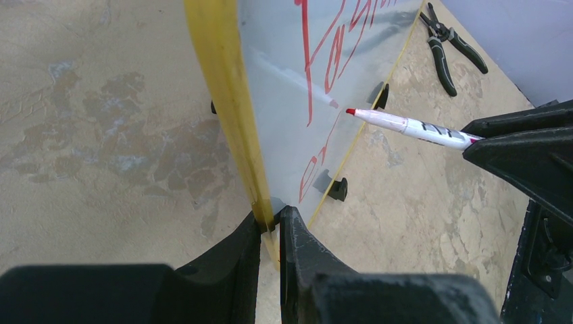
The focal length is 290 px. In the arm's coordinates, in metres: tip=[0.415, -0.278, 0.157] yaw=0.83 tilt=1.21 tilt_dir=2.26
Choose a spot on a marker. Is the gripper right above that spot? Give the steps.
Marker: pixel (414, 128)
Spot straight below the gripper: (275, 212)
Offset right in the image: about 0.070 m
Offset up in the image: about 0.046 m
Image right, in the arm's axes = (cos(yaw), sin(yaw)) = (cos(0.83), sin(0.83)) = (0.675, 0.738)
Image up, in the arm's axes = (-sin(yaw), cos(yaw)) = (-0.738, 0.675)
Move = offset right * image right + offset up * image up = 0.070 * (0.675, 0.738) + 0.046 * (-0.738, 0.675) = (0.013, 0.083) m
Target = tip + move = (0.415, -0.278) + (0.013, 0.083) = (0.428, -0.195) m
Length of the move = sqrt(0.013^2 + 0.083^2) = 0.084 m
Lined up (within 0.02 m)? 0.084 >= 0.02, so no
